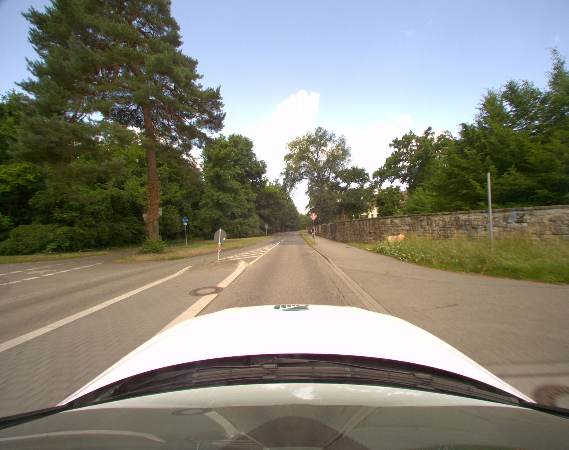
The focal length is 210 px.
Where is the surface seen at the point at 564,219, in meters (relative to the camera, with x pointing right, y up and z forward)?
(10.60, 0.15, 8.19)

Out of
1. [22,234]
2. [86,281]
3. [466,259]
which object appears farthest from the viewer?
[22,234]

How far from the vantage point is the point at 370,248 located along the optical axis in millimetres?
12261

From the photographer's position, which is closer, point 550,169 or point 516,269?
point 516,269

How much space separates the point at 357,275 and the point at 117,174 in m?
12.1

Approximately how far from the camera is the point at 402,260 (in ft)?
26.7

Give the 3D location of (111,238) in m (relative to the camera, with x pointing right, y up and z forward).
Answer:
(-18.14, -1.49, 21.79)

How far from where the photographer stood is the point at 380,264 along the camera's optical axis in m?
7.67

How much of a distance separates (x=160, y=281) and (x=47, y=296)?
8.79ft

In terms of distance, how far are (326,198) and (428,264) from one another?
125ft

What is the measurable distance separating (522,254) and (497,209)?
4.65 metres

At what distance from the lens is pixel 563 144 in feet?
29.7

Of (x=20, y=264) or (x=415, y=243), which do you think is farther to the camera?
(x=20, y=264)

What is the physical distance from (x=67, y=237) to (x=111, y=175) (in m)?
11.1

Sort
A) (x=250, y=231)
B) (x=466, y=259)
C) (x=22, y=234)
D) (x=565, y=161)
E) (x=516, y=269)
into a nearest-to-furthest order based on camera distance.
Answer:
(x=516, y=269), (x=466, y=259), (x=565, y=161), (x=22, y=234), (x=250, y=231)

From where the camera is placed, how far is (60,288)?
6465 mm

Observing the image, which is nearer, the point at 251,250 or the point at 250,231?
the point at 251,250

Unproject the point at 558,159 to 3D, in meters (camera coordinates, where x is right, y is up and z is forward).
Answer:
(10.55, 2.47, 8.32)

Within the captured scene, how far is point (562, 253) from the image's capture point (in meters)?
5.28

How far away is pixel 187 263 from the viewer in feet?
34.8

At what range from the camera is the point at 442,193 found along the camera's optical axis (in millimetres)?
15141

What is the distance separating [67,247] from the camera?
17083 millimetres

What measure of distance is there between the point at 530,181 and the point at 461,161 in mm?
3263
